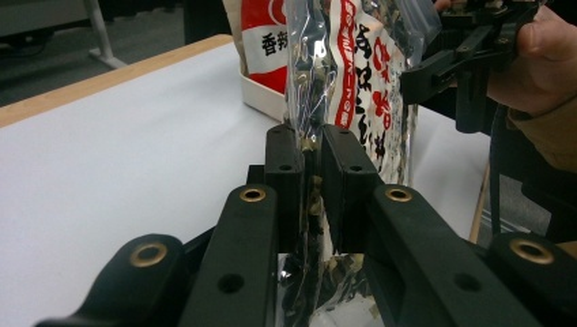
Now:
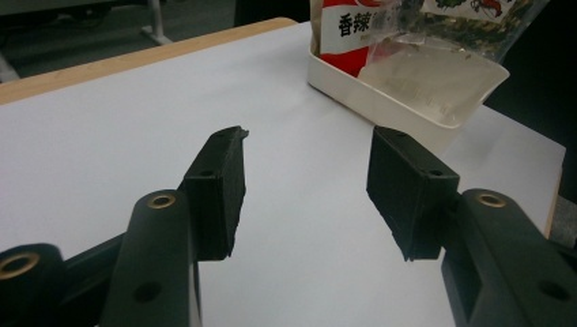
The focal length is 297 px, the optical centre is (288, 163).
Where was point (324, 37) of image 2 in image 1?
[249, 58]
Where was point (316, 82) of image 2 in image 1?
[250, 101]
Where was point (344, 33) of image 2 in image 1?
[269, 52]
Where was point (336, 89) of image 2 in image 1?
[270, 106]
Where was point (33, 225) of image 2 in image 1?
out of view
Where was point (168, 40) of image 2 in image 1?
[119, 61]
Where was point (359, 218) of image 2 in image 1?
hidden
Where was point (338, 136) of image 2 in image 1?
hidden
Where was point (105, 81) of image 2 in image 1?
[25, 125]
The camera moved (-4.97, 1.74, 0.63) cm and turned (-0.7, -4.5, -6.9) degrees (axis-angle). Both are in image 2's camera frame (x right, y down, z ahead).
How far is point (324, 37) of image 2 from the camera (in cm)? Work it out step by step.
In image 1: (249, 58)
Lens distortion: small
With the camera's turn undone = (249, 58) rotated by (0.7, 4.5, 6.9) degrees = (285, 52)
Shift in x = 285 − 324 = -39 px
Pixels from centre = 285 − 288 = -3 px
Depth = (focal length × move right − pixels from centre × move ahead) / shift = (297 × (-4.97) − (-3) × 0.63) / (-39) = (-1476.09 − (-1.89)) / (-39) = -1474.2 / (-39) = 37.8 cm
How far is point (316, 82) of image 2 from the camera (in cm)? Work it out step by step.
In image 1: (250, 101)
Lens distortion: small
With the camera's turn undone = (250, 101) rotated by (0.7, 4.5, 6.9) degrees = (281, 95)
Shift in x = 281 − 316 = -35 px
Pixels from centre = 281 − 288 = -7 px
Depth = (focal length × move right − pixels from centre × move ahead) / shift = (297 × (-4.97) − (-7) × 0.63) / (-35) = (-1476.09 − (-4.41)) / (-35) = -1471.68 / (-35) = 42.0 cm
